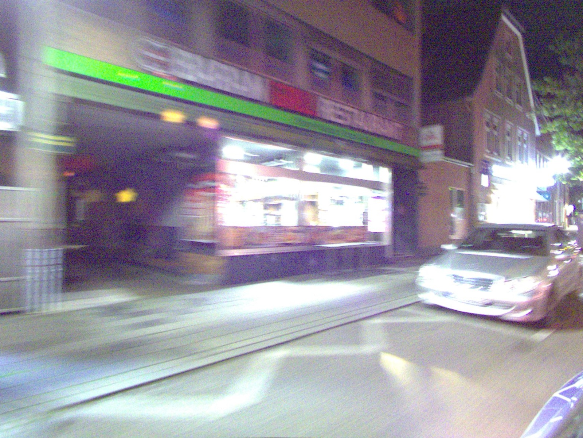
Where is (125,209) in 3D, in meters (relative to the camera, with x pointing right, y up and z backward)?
(-5.93, 0.32, -12.62)

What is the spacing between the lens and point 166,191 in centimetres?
999

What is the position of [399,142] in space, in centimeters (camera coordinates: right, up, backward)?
(365, 247, -1235)

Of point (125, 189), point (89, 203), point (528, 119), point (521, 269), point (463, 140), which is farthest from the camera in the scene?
point (528, 119)

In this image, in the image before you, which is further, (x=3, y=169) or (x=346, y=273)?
(x=3, y=169)

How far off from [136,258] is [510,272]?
944 centimetres

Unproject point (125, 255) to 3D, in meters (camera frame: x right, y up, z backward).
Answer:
(-5.37, -1.14, -11.45)

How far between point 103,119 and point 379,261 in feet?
28.7

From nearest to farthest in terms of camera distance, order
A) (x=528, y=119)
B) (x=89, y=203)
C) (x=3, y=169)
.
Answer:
(x=3, y=169) → (x=89, y=203) → (x=528, y=119)

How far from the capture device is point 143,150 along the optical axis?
32.1 ft

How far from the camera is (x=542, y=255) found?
5718 mm

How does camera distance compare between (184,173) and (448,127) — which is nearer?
(184,173)

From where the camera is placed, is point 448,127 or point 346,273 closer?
point 346,273

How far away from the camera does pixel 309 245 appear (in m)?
9.70

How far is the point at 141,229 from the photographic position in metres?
11.4

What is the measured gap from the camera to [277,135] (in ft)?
27.2

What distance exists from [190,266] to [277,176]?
120 inches

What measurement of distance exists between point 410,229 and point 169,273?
893 cm

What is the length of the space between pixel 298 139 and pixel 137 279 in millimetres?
4945

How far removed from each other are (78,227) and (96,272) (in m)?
13.2

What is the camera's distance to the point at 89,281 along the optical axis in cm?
790

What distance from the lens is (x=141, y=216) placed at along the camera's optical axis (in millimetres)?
11407

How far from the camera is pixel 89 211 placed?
16.2 m
